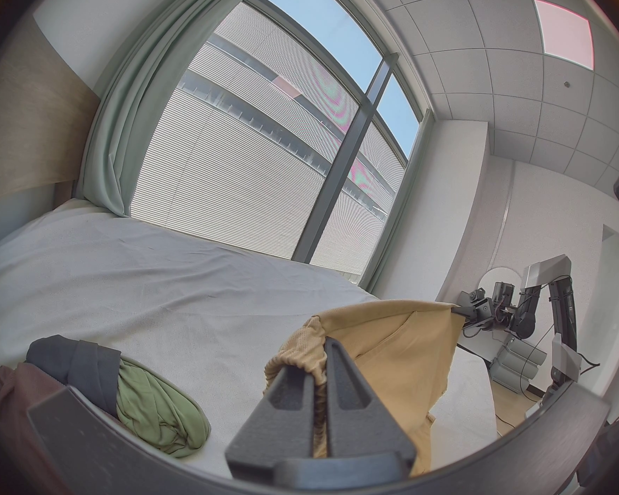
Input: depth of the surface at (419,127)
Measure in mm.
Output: 2100 millimetres.
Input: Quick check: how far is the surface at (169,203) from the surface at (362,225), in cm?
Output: 173.4 centimetres.
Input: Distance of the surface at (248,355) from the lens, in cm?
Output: 34.4 centimetres.
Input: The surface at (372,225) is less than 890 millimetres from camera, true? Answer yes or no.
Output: No.
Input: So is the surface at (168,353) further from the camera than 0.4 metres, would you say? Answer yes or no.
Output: No.
